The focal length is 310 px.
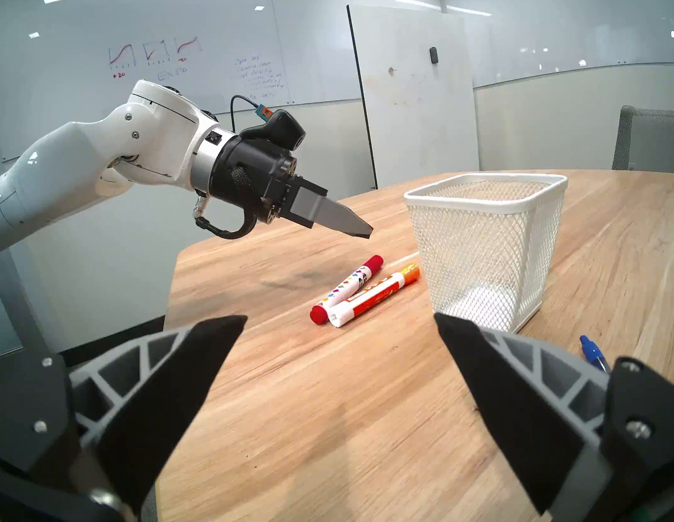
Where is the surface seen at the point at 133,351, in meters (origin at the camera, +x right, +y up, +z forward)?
(-0.051, -0.023, 0.074)

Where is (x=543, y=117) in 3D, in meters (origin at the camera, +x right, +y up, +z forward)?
(1.707, 1.162, 2.241)

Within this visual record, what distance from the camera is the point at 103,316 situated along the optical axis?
5.602 ft

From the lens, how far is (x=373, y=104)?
207.5cm

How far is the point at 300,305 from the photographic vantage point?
1.104ft

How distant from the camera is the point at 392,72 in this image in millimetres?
2083

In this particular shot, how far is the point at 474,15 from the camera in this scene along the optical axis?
2347 mm

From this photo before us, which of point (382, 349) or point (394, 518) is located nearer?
point (394, 518)

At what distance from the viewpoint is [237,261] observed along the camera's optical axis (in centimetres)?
51.9

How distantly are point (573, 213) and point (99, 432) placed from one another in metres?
0.587

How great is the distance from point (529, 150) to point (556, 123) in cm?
31.5

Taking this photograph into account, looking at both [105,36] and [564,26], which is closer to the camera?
[105,36]

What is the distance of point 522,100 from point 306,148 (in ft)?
6.219

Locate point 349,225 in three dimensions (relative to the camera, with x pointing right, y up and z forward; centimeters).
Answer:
(1.2, 3.4, 29.1)

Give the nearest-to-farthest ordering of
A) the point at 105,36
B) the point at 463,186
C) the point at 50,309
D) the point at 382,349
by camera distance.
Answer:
the point at 382,349 → the point at 463,186 → the point at 105,36 → the point at 50,309

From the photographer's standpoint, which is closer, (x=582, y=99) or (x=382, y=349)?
(x=382, y=349)

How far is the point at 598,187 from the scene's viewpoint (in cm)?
56.0

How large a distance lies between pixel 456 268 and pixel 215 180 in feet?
0.780

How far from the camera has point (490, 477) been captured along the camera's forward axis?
0.442 feet

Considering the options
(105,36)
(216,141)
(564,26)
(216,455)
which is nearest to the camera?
(216,455)

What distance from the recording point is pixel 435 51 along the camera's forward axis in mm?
2204

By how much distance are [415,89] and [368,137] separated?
0.587m

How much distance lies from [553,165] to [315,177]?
196.9cm
